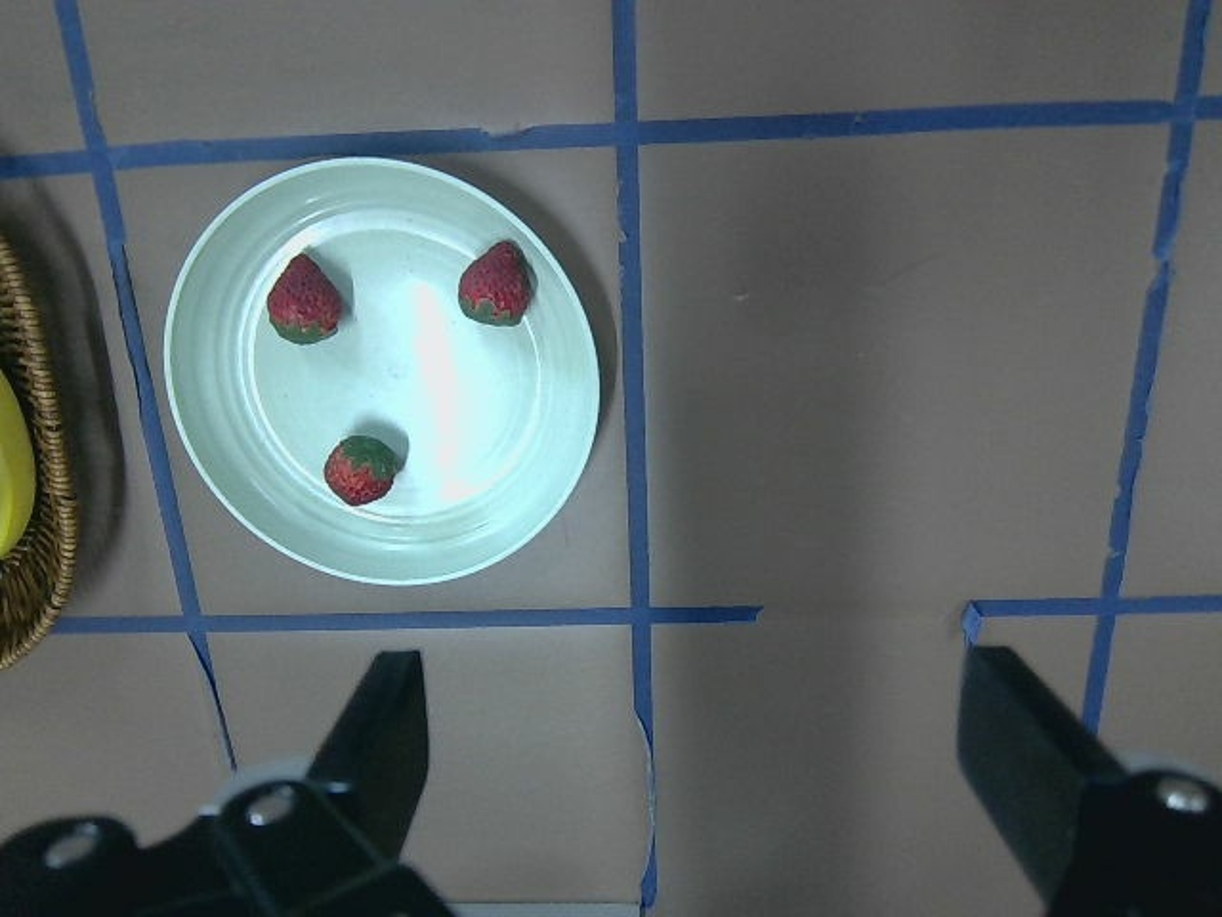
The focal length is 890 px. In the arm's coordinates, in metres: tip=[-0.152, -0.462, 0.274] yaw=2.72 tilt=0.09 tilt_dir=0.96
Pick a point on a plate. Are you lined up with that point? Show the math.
Plate: at (461, 400)
Where the gripper would land: (671, 368)
Error right in the image ≈ -0.099 m
Error up in the image ≈ -0.013 m
Image right, in the arm's axes = (cos(yaw), sin(yaw)) = (cos(2.72), sin(2.72)) = (-0.912, 0.409)
Image up, in the arm's axes = (-sin(yaw), cos(yaw)) = (-0.409, -0.912)
Move = error right × image right + error up × image up = -0.099 × (-0.912, 0.409) + (-0.013) × (-0.409, -0.912) = (0.096, -0.029) m
Goal = tip + move = (-0.152, -0.462) + (0.096, -0.029) = (-0.056, -0.491) m
Length of the move = √(0.096² + (-0.029)²) = 0.100 m
Lined up (within 0.02 m)? 0.100 ≥ 0.02, so no
